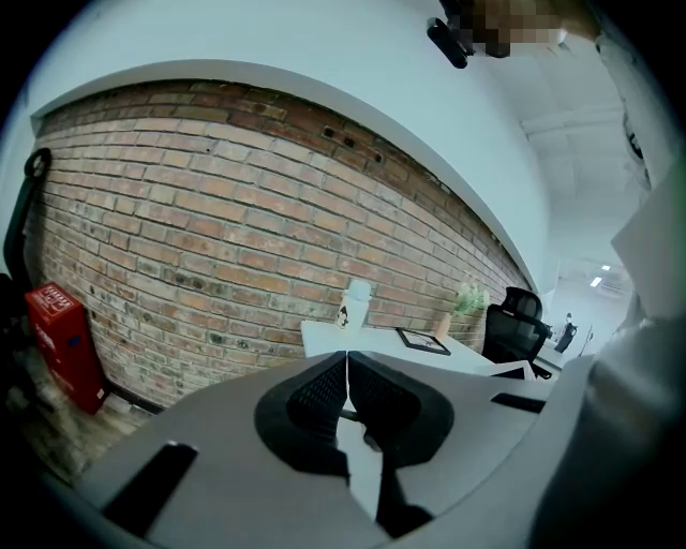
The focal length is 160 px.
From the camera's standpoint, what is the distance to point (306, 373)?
70 mm

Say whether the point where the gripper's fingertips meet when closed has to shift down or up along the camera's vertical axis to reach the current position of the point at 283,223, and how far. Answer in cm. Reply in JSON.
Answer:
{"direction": "up", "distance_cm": 20.0}

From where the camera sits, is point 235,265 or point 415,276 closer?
point 235,265

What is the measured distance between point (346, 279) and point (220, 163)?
54.0 centimetres

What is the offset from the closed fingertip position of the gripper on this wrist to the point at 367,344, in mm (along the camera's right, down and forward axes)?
(65, 170, 369)

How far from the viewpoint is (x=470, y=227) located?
73.9cm

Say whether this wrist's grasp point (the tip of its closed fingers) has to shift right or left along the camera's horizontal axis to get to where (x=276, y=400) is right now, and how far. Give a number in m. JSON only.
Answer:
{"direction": "left", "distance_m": 0.033}

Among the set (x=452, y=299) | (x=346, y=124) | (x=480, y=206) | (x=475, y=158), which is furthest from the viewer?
(x=452, y=299)

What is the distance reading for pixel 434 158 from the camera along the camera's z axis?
0.451 metres

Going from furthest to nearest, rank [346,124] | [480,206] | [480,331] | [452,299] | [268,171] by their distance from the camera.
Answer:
[480,331], [452,299], [480,206], [346,124], [268,171]

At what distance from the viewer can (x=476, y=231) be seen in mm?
766

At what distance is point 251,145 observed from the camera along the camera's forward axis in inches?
14.43

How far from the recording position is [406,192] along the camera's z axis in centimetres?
56.7

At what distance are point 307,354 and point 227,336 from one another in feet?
1.009

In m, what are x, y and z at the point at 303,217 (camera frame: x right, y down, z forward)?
(-0.120, -0.170, 0.465)

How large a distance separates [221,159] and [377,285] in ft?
2.183

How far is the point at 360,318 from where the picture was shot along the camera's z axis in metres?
0.478

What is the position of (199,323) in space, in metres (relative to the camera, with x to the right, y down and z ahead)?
(-0.463, 0.161, 0.408)

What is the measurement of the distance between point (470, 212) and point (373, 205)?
0.619 metres

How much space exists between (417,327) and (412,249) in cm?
38.1

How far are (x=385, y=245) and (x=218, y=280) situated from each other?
0.564 meters

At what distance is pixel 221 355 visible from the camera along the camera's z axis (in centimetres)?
44.8

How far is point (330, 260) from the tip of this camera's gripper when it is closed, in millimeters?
422

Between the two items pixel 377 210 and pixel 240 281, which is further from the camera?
pixel 377 210

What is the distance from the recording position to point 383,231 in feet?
1.848

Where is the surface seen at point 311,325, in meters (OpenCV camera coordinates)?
(-0.104, 0.166, 0.498)

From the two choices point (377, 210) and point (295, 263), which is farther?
point (377, 210)
